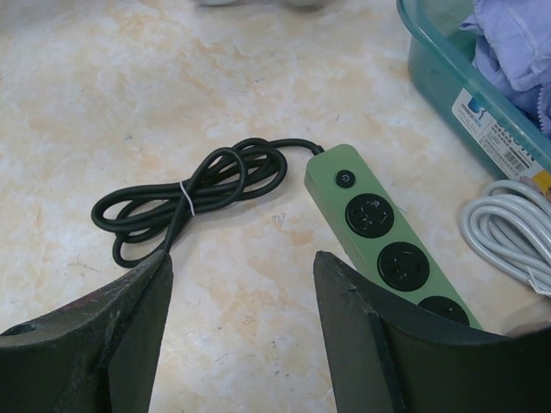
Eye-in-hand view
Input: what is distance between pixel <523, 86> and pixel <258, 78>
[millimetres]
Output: 231 millimetres or so.
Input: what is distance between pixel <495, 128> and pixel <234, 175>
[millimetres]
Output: 207 millimetres or so.
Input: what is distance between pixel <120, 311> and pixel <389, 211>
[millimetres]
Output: 237 millimetres or so.
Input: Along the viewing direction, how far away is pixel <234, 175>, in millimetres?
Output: 327 millimetres, roughly.
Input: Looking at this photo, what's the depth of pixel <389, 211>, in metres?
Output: It's about 0.288 metres away.
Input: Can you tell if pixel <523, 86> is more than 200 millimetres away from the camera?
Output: yep
